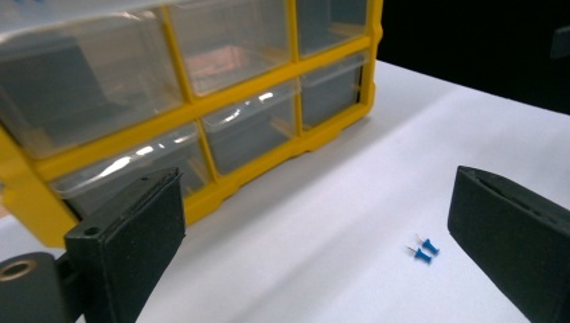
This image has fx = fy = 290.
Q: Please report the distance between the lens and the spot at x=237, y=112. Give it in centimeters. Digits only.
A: 27.7
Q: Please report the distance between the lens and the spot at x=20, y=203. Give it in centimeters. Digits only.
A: 19.4
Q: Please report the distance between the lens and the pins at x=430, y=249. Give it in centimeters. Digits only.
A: 25.6
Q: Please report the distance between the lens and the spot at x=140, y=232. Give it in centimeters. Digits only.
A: 7.0
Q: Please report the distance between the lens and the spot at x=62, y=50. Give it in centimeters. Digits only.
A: 18.2
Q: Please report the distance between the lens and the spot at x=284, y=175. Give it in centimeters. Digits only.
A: 34.7
